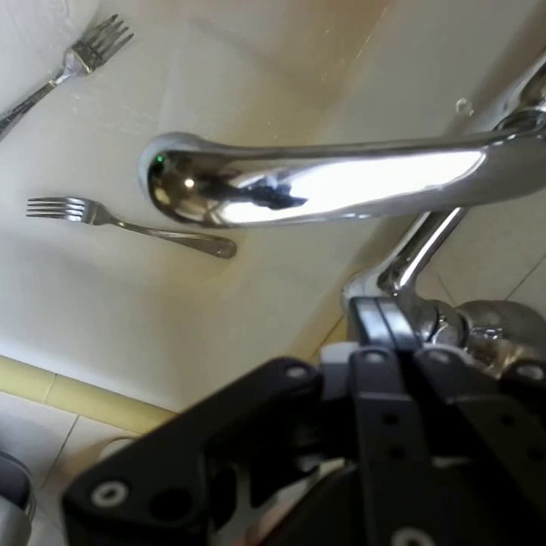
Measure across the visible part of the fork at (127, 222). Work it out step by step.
True span ≈ 21.5 cm
Endpoints: (28, 201), (236, 246)
Apparent span = √((236 - 28)² + (246 - 201)²) = 213 px
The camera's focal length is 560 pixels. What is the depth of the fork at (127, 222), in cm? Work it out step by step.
Distance from the camera = focal length · true span / apparent span = 560 · 21.5 / 213 = 56.5 cm
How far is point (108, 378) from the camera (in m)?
0.51
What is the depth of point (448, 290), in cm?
39.9
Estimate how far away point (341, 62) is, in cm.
51.2
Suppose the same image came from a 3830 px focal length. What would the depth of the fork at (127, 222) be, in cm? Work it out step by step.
Distance from the camera = focal length · true span / apparent span = 3830 · 21.5 / 213 = 386.6 cm
